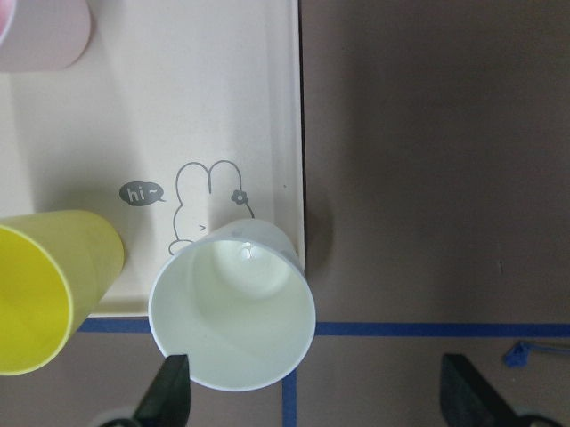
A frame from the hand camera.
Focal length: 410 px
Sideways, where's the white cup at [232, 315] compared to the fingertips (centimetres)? 5 centimetres left
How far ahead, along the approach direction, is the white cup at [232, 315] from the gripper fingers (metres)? 0.09 metres
